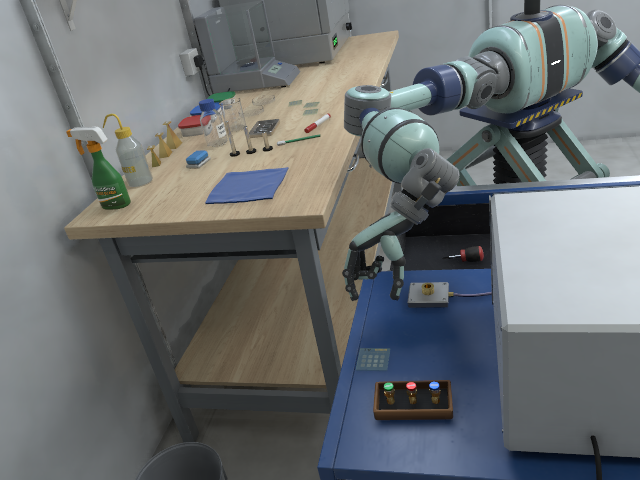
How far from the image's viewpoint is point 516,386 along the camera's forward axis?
664 millimetres

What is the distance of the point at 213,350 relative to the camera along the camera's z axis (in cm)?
197.8

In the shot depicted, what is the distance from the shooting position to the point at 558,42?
1.429 metres

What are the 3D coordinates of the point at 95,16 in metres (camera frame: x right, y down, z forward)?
(-0.673, -0.670, 1.736)

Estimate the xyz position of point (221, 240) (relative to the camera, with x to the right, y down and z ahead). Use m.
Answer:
(-0.255, 0.001, 1.496)

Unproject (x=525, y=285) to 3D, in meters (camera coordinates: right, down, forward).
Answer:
(0.242, 0.054, 0.681)

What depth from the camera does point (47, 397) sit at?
1.485 meters

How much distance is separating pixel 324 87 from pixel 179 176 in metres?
0.802

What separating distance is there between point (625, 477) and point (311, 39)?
2167 millimetres

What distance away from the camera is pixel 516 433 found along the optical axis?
0.703 metres

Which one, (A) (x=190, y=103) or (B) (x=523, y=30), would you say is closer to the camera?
(B) (x=523, y=30)

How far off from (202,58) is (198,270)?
33.81 inches

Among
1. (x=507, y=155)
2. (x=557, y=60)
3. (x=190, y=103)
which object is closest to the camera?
(x=557, y=60)

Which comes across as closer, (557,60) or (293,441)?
(557,60)

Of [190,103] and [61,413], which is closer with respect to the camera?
[61,413]

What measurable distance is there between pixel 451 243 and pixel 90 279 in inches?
40.14

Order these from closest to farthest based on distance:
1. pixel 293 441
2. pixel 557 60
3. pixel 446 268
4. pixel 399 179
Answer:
pixel 399 179 < pixel 446 268 < pixel 557 60 < pixel 293 441

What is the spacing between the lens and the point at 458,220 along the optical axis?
1446mm

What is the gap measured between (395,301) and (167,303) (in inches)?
48.73

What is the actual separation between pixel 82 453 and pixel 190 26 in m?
1.597

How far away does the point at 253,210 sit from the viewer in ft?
4.606

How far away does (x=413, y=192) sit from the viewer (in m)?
0.919

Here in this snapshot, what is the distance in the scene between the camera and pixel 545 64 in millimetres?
1424
